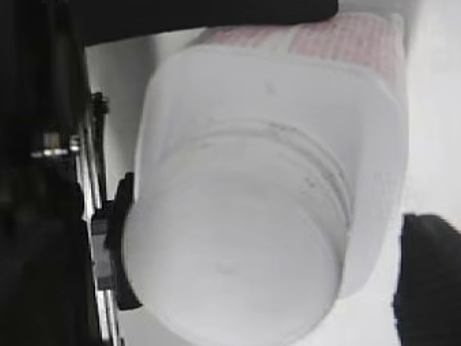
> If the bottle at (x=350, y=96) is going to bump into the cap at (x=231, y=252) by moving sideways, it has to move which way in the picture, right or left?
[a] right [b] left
b
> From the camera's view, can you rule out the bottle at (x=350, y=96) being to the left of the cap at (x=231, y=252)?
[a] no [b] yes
b
